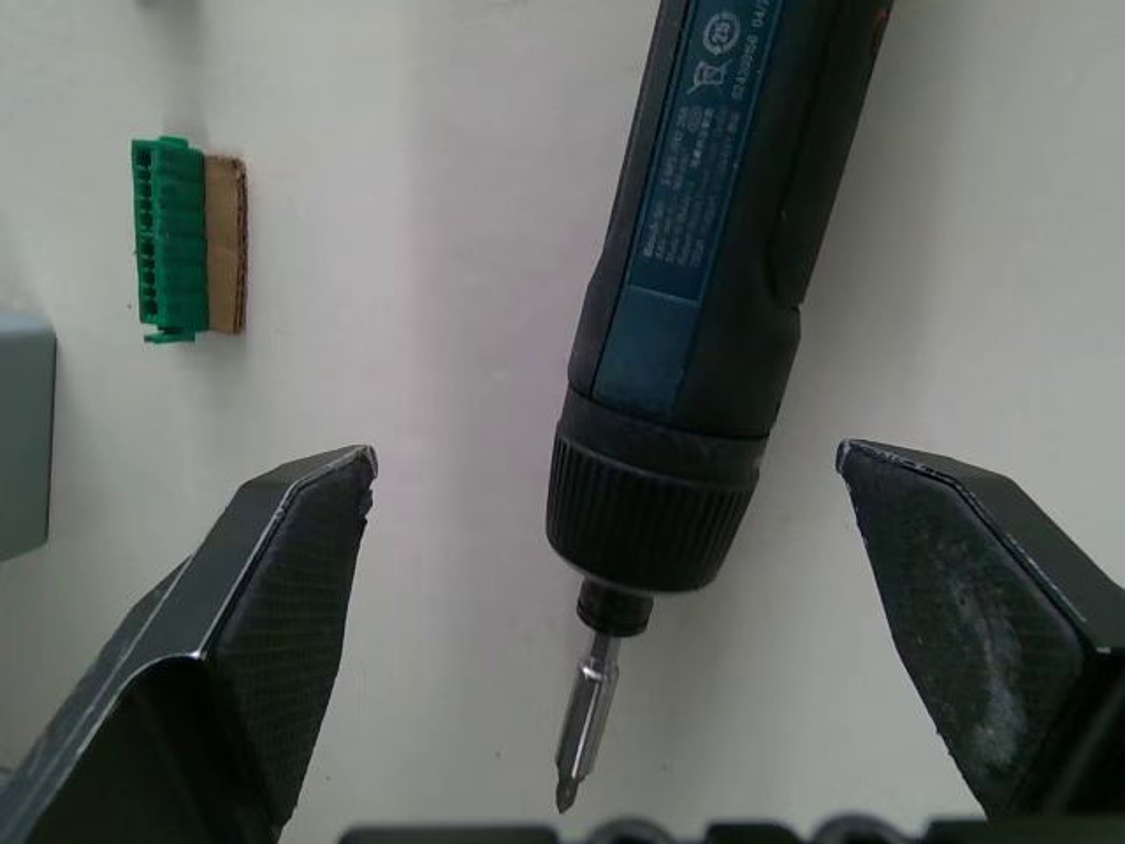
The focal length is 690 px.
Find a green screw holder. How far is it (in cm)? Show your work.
Location: (169, 218)
Edge pixels: (167, 137), (175, 341)
Size in the image = √((175 − 167)² + (341 − 137)²) = 204 px
Real size ≈ 5.1 cm
Distance = focal length × real size ÷ size in the image = 690 × 5.1 ÷ 204 = 17.2 cm
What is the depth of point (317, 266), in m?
0.166
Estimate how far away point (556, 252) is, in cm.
14.7
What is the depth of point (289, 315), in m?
0.171
